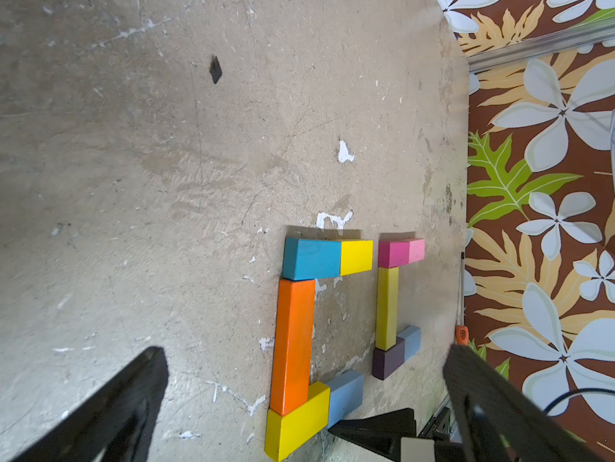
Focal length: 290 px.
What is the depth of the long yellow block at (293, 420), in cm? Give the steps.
Real span ≈ 6.4 cm
Opposite edges: (265, 443), (330, 392)
Span in pixels = sqrt((330 - 265)^2 + (443 - 392)^2) = 83 px
Distance from the camera = focal length * real span / span in pixels = 290 * 6.4 / 83 = 22.4 cm
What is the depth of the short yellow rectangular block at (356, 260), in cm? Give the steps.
Real span ≈ 3.0 cm
Opposite edges: (356, 240), (356, 272)
Span in pixels = 272 - 240 = 32 px
Distance from the camera = focal length * real span / span in pixels = 290 * 3.0 / 32 = 27.2 cm
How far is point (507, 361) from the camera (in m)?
0.686
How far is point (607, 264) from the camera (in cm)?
59.3
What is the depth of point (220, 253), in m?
0.187
